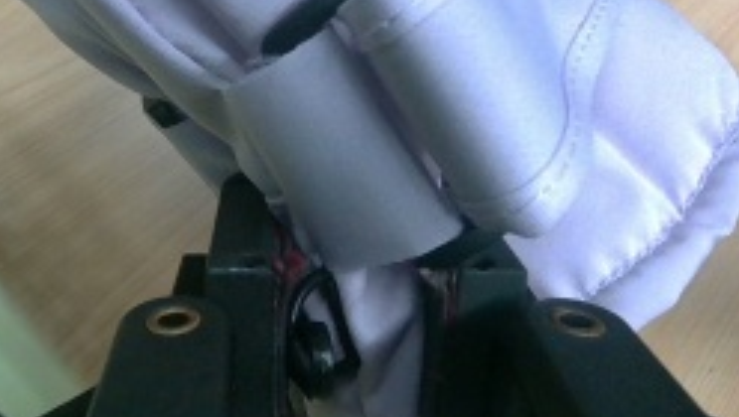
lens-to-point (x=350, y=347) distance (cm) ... 8
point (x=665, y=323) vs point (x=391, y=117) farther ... point (x=665, y=323)
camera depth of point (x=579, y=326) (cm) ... 8
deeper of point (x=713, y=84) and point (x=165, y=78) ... point (x=713, y=84)
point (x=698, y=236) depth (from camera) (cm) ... 10
